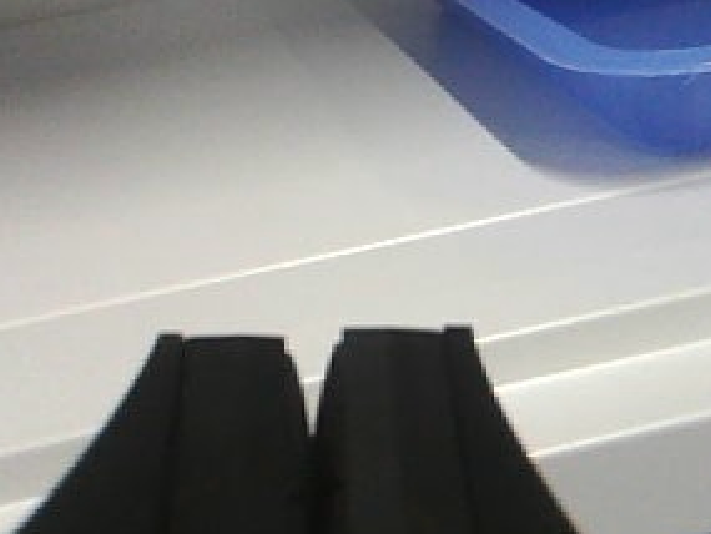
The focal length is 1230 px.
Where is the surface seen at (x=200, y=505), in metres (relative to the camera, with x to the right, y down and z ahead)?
(-0.011, 0.017, 0.090)

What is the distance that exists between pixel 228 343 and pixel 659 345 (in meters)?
0.15

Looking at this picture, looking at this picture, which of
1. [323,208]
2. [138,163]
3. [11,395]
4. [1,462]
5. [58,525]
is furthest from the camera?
[138,163]

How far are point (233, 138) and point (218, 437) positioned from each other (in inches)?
11.32

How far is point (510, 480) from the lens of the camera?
9.3cm

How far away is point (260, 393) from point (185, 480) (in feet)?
0.04

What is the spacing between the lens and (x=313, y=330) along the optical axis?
0.26m

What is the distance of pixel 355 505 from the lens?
0.09m

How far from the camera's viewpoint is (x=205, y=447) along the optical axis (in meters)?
0.10

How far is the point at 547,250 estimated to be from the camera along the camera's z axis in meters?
0.28

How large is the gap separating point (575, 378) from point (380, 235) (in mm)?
74

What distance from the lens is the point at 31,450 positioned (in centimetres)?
23.5

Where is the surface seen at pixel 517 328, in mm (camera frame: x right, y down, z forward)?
(32, 12, 250)

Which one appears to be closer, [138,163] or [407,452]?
[407,452]

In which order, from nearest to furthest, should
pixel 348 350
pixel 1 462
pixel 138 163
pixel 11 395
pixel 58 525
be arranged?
pixel 58 525
pixel 348 350
pixel 1 462
pixel 11 395
pixel 138 163

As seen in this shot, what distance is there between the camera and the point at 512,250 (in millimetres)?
278

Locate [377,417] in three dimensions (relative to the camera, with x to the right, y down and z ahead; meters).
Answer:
(0.002, 0.012, 0.099)

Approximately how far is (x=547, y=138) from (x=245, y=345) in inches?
9.24

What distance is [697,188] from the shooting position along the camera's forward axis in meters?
0.29

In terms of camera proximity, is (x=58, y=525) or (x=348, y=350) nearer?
(x=58, y=525)

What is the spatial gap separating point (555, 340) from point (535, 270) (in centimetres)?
2.9

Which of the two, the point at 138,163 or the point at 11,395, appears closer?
the point at 11,395

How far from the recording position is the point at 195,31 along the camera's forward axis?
519 mm
